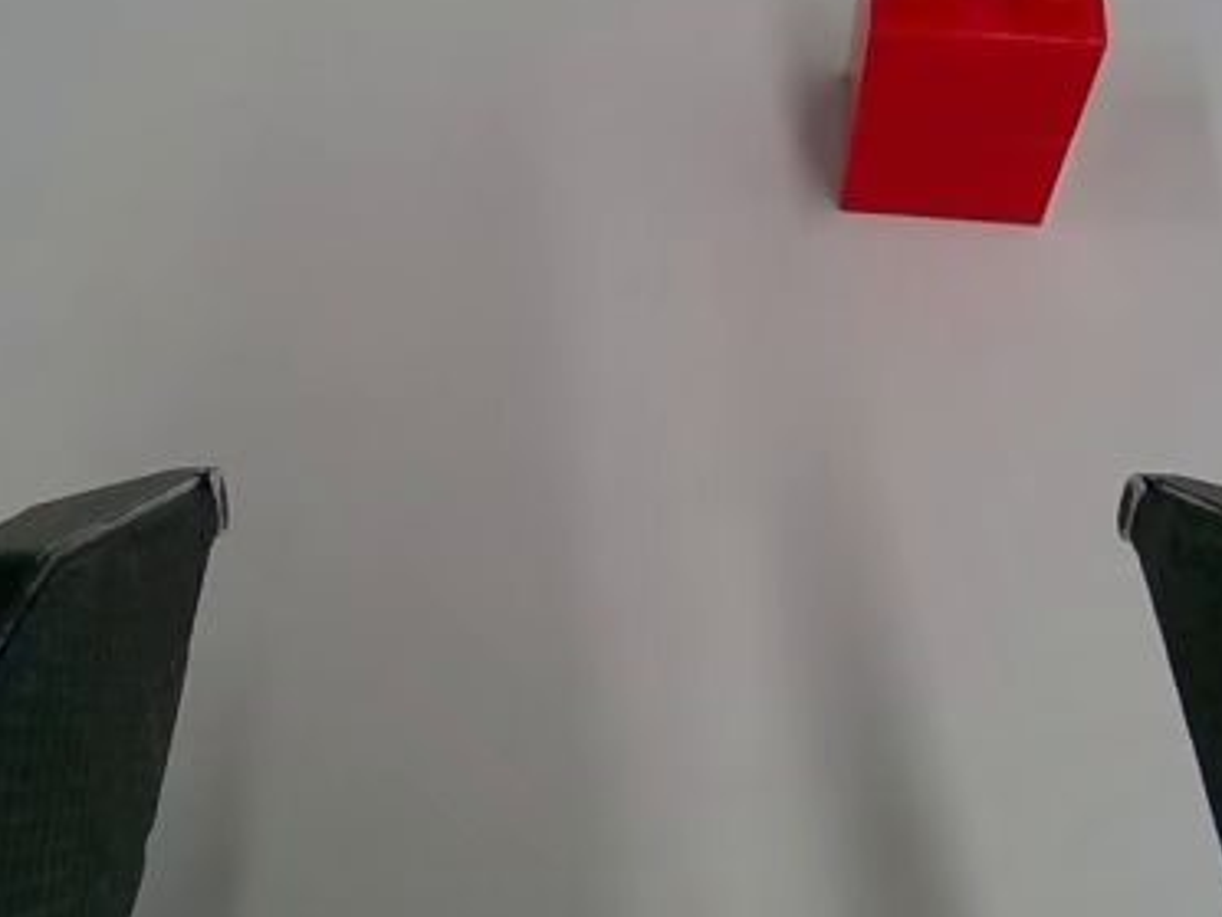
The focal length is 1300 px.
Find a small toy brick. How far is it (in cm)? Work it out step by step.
Pixel: (983, 34)
Endpoints: (857, 37), (1102, 56)
Apparent size = √((1102 − 857)² + (56 − 37)²) = 246 px
Real size ≈ 3.2 cm
Distance = focal length × real size ÷ apparent size = 1300 × 3.2 ÷ 246 = 16.9 cm
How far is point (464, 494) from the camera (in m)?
0.179
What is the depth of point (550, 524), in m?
0.176
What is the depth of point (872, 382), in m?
0.185
